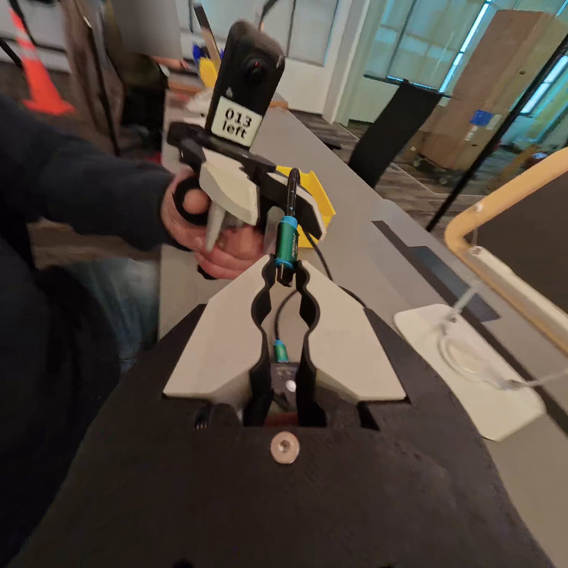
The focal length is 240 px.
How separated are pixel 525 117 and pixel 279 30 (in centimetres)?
441.3

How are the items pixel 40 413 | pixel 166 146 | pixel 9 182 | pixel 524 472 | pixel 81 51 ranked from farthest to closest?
pixel 81 51 > pixel 166 146 > pixel 524 472 > pixel 9 182 > pixel 40 413

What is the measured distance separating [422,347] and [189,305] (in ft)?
1.352

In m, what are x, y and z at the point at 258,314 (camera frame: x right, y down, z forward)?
(-0.010, 0.013, 0.099)

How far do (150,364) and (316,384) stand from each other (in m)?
0.050

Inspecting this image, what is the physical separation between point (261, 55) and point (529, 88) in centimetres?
191.1

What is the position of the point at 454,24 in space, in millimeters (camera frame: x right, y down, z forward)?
(2988, -4543, 4175)

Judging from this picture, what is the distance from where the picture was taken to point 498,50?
2592 mm

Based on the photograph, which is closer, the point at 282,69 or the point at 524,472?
the point at 282,69

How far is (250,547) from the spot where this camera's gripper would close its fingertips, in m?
0.128

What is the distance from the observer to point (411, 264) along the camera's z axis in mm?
607

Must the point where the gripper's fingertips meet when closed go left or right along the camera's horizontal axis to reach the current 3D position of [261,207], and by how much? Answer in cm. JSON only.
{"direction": "left", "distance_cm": 2.0}

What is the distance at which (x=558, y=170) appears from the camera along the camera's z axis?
0.342m

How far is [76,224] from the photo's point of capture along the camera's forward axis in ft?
1.062

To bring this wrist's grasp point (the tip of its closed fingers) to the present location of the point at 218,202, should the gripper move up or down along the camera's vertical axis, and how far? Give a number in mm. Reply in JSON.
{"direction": "up", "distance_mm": 32}

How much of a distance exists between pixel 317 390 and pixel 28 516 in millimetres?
318

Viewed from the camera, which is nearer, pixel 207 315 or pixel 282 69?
pixel 207 315

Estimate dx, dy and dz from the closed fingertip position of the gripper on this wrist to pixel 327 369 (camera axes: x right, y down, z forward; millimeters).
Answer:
(12, 40, -83)

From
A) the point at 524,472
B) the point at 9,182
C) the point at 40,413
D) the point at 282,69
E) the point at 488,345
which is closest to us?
the point at 282,69

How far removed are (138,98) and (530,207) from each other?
228.1 centimetres

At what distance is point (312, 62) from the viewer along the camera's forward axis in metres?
4.249

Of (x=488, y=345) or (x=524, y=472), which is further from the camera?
(x=488, y=345)

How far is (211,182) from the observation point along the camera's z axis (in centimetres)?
13.9

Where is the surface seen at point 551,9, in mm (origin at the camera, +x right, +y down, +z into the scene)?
(4038, -4154, 3600)

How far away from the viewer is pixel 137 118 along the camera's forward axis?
1.795m

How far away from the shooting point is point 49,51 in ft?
8.045

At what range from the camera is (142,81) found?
164.1cm
